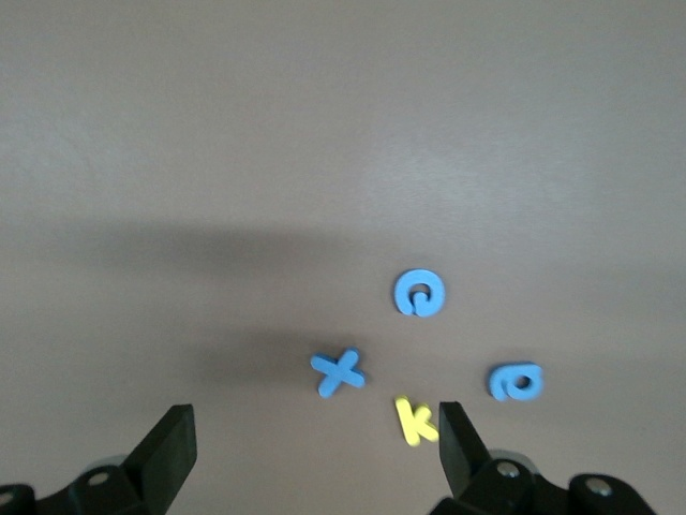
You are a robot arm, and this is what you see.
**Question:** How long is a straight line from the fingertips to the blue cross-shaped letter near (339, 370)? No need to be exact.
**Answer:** Estimated at 4 in.

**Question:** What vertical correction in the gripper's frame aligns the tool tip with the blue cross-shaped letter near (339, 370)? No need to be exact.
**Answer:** Go 1 in down.

